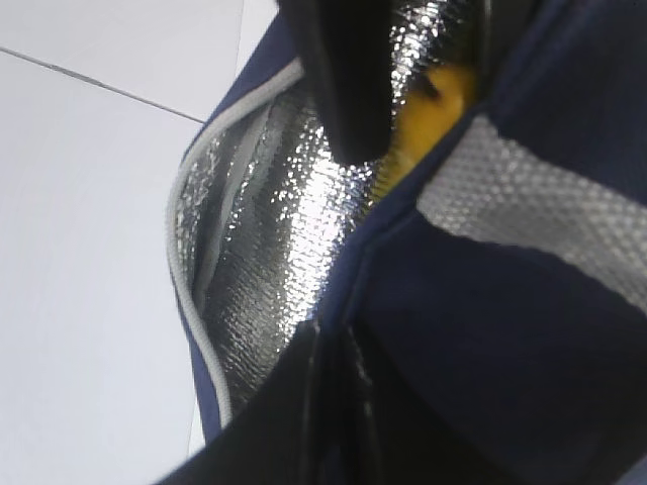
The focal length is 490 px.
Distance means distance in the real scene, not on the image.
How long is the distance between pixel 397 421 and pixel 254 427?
0.071ft

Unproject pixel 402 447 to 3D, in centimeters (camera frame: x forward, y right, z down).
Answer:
(6.9, 1.1, 3.0)

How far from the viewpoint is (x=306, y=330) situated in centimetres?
10.9

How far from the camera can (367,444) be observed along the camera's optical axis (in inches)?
2.79

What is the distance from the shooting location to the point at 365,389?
85 mm

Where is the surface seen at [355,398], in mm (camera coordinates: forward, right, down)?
(85, 5, 29)

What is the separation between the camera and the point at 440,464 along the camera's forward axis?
0.211 ft

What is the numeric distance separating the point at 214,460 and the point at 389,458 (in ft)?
0.07

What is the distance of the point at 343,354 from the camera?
100mm

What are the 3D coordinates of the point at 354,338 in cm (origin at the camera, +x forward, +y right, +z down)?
(10.4, 0.6, 2.3)

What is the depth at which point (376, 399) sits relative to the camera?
82 mm

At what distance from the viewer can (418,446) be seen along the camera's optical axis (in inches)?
2.72

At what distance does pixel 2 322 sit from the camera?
1.406ft

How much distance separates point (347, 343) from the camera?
0.10 meters
